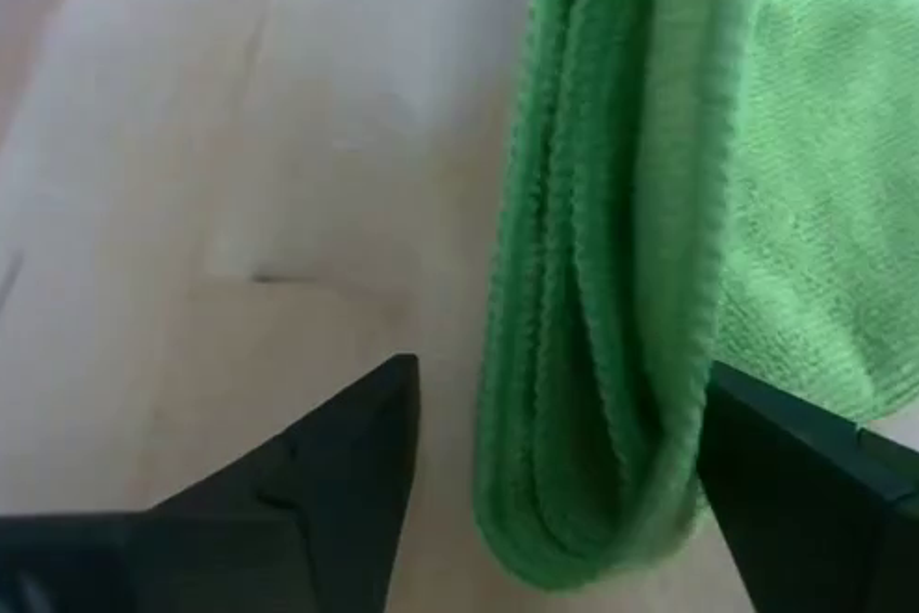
**Project the fingertip-to-lime green towel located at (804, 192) vector onto the approach axis: how long is it? I need it in cm.**
Approximately 3.5 cm.

**Exercise: find the lateral displacement from the fingertips to the lime green towel. I need it in cm.**
5.4 cm to the right.

**wrist camera: gripper needs up or down to point at the lime green towel?**
Up.

